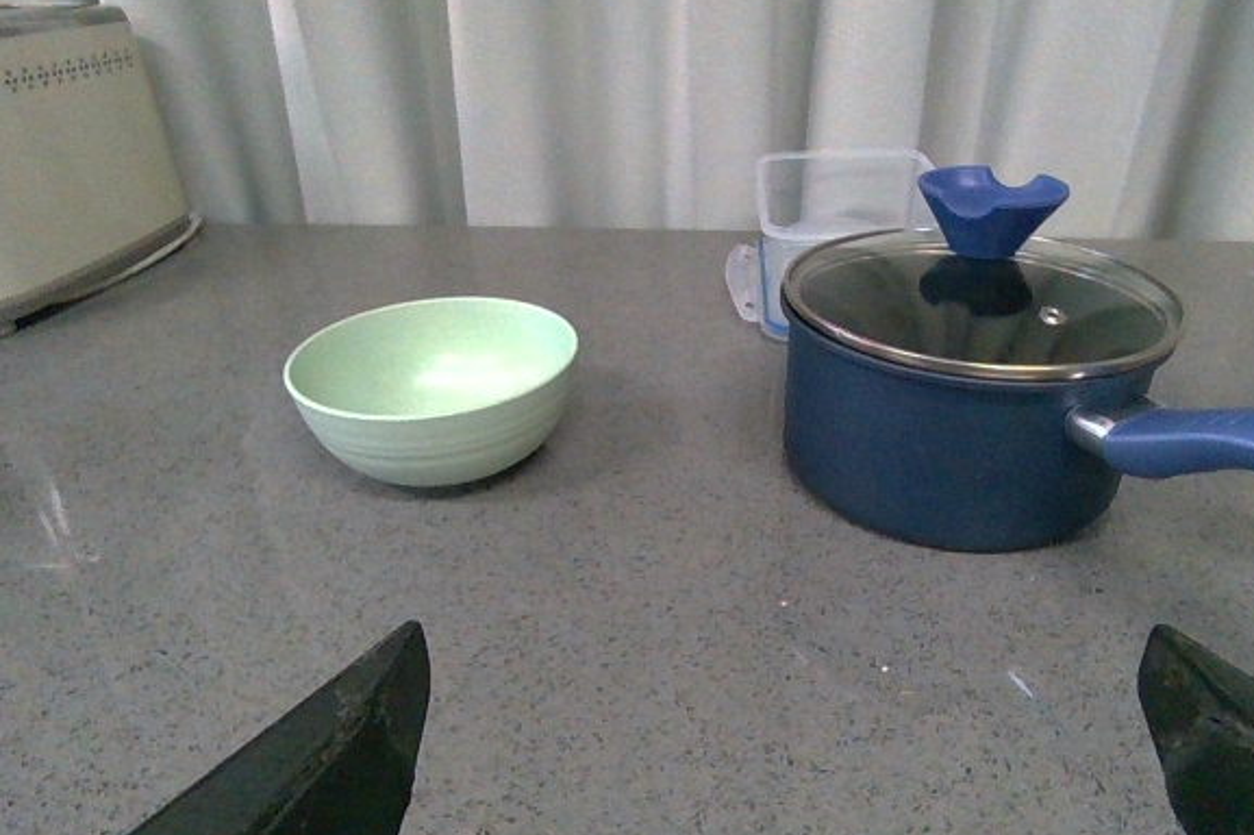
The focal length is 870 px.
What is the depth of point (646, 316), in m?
0.59
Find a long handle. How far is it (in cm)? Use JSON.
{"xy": [1237, 449], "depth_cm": 27.2}
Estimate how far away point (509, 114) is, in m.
0.73
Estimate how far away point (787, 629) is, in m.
0.33
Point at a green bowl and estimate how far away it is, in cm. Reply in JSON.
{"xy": [431, 385], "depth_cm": 46.8}
